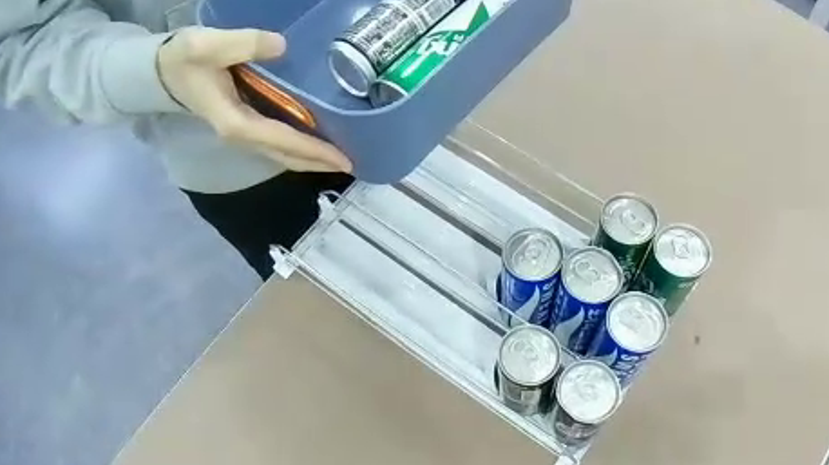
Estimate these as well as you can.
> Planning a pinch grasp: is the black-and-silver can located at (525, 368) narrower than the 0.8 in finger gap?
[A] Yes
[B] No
B
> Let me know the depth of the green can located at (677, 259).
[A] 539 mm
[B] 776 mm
A
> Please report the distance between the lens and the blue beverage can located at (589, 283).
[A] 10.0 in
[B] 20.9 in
B
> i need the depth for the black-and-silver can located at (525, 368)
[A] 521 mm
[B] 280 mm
A
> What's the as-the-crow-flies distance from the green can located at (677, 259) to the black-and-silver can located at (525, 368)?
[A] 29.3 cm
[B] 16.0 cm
B
